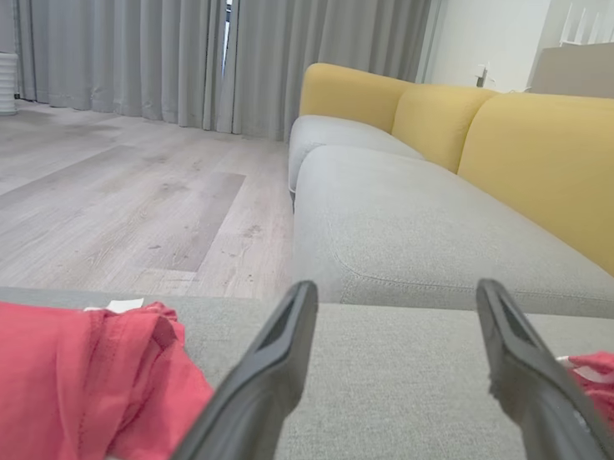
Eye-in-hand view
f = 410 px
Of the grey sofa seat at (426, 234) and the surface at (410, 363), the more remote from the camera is the grey sofa seat at (426, 234).
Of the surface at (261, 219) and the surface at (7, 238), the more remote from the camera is the surface at (261, 219).
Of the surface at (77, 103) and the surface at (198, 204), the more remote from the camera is the surface at (77, 103).
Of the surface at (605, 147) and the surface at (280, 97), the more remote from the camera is the surface at (280, 97).
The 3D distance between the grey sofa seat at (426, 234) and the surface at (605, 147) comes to 0.51 meters.
